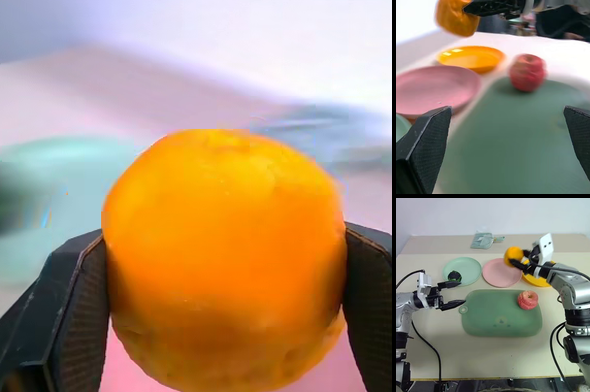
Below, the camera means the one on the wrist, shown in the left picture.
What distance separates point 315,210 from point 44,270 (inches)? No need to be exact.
about 2 inches

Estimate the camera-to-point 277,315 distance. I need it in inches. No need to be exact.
about 3 inches

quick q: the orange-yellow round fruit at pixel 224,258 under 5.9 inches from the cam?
yes

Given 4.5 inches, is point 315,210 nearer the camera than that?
yes

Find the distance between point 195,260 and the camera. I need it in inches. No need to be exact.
about 3 inches

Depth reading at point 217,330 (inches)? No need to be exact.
about 3 inches

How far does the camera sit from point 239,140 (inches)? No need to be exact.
about 4 inches

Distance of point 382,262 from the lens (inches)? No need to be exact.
about 3 inches

